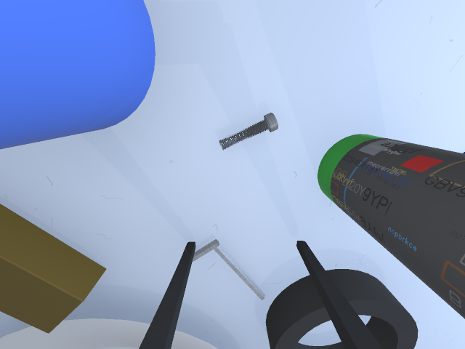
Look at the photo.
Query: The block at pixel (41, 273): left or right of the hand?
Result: left
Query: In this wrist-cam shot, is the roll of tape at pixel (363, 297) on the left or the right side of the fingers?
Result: right
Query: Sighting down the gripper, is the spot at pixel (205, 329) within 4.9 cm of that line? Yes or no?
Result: no
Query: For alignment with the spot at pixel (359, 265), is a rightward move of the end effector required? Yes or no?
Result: yes
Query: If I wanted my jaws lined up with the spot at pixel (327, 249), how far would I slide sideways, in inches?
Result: right by 2.3 in
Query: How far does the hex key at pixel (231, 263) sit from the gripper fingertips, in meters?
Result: 0.018 m
